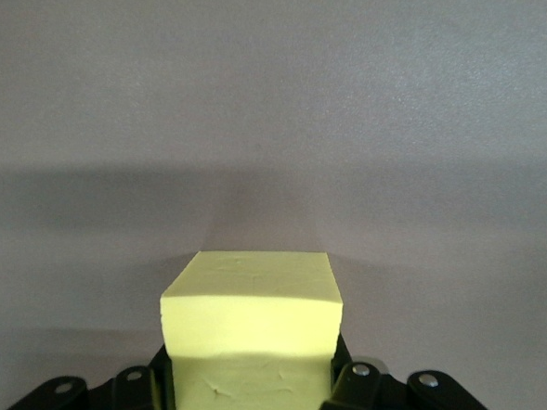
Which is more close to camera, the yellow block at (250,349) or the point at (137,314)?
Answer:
the yellow block at (250,349)
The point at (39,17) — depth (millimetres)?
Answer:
160 mm
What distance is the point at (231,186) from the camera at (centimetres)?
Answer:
17.1 cm
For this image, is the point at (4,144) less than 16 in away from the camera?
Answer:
yes
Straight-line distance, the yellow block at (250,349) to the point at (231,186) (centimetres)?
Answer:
7.7 cm
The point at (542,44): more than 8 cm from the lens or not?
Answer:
yes
